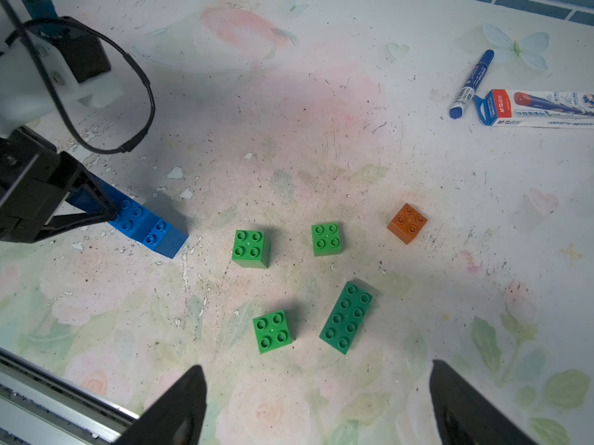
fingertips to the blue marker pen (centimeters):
right: 22.0, up: 10.3, forward: 33.4
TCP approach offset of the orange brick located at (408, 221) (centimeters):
20.1
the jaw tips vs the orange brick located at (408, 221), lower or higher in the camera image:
lower
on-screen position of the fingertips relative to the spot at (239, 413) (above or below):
above
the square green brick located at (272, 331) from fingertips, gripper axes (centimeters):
left: 3.9, down: 10.3, forward: 11.3
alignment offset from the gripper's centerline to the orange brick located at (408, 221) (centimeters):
right: 11.0, down: 3.4
